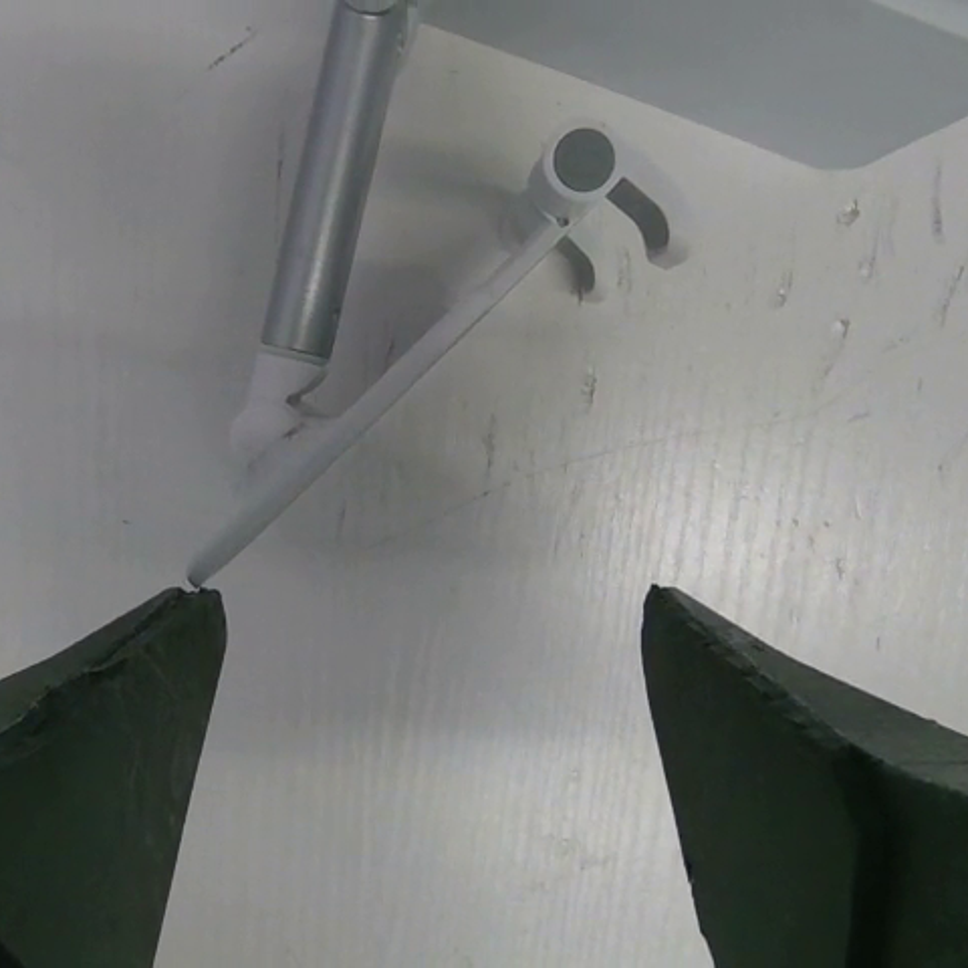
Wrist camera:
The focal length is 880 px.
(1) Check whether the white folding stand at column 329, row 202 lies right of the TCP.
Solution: no
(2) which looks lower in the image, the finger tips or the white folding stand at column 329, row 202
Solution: the finger tips
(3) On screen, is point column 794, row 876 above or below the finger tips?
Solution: below
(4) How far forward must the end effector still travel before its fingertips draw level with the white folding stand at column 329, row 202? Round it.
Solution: around 5 centimetres
